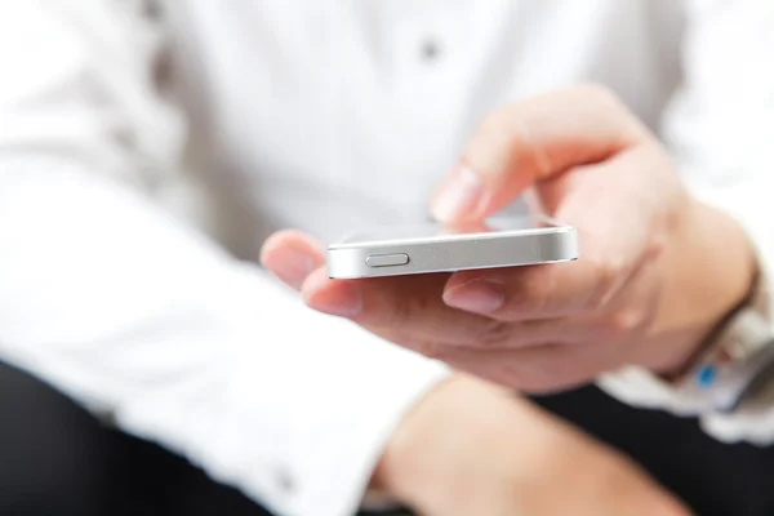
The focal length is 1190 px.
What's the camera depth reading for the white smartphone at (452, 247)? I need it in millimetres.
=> 281 millimetres.
